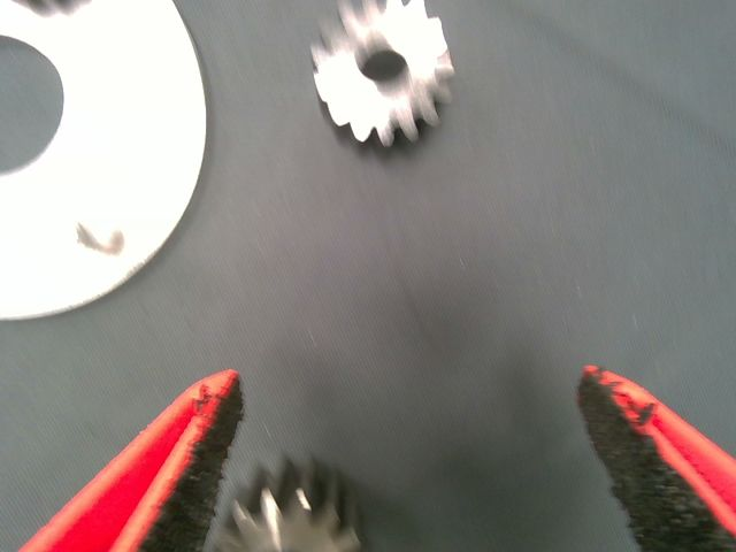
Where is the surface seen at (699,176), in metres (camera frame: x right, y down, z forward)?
(0.124, -0.035, 0.166)

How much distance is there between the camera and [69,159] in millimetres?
154

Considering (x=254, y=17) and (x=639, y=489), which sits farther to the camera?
(x=254, y=17)

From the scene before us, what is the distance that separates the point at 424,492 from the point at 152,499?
0.133 meters

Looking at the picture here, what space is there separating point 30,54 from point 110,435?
0.141 metres

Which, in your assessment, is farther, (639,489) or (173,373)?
(173,373)

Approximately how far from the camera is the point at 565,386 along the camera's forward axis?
17.3cm

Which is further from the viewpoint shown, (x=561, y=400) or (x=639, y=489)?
(x=561, y=400)

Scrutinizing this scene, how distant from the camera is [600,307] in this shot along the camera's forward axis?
0.560 ft

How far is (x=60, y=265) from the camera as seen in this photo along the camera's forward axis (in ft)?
0.512

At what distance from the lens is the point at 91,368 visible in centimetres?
16.4

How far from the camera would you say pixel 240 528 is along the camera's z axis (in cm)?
15.7

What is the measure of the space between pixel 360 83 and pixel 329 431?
0.421 feet

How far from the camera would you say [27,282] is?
15.6cm

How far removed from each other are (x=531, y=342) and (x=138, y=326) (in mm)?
149

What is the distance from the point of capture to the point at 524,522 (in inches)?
6.96

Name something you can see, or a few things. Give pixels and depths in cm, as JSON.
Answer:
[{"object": "bare peg", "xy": [100, 238], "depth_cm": 15.6}, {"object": "plate", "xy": [128, 150], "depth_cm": 15.5}, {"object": "loose smaller gear", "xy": [383, 70], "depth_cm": 15.7}]

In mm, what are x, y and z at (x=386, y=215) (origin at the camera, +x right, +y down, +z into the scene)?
(4, -20, 167)
